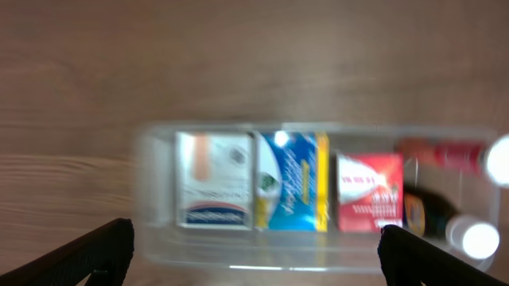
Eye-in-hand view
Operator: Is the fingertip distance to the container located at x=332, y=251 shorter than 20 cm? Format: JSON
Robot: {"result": false}
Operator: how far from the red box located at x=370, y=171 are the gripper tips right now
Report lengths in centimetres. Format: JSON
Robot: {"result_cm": 23.1}
